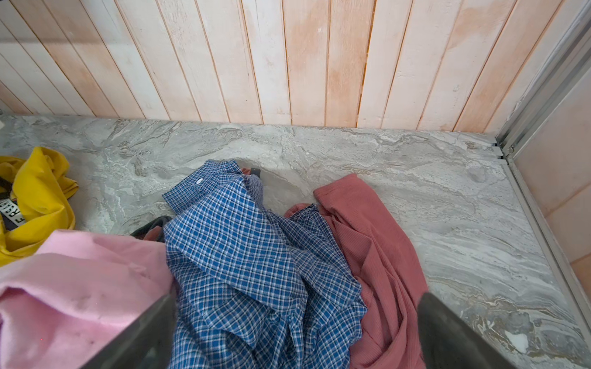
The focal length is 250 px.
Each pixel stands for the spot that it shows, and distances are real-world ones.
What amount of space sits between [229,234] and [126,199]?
31.0 cm

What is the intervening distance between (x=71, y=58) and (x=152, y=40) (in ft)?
0.66

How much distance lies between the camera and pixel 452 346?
75 millimetres

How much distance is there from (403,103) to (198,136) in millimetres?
405

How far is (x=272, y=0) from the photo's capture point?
360 mm

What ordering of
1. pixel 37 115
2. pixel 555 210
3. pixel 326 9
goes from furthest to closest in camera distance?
pixel 37 115, pixel 555 210, pixel 326 9

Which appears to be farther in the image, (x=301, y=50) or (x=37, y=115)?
(x=37, y=115)

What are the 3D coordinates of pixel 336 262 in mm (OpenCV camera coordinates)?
(45, 80, 281)

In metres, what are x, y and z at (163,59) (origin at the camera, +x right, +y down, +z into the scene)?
(-0.252, -0.225, 0.459)

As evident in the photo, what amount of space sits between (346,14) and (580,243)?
45.3cm

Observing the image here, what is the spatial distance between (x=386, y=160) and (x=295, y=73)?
0.22 metres

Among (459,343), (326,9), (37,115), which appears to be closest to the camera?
(459,343)

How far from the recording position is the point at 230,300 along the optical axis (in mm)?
206

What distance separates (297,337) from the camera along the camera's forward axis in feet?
0.71

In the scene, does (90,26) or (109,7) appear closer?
(109,7)

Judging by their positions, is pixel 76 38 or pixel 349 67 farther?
pixel 76 38

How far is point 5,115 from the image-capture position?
591 mm

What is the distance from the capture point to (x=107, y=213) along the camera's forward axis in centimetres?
41.0

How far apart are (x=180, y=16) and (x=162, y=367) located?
1.553 ft

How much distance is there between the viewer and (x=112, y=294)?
17.2 cm

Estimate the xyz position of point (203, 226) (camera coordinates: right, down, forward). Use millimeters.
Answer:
(-81, 34, 220)

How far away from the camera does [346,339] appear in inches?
9.37

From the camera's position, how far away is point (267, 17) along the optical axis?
0.38 meters
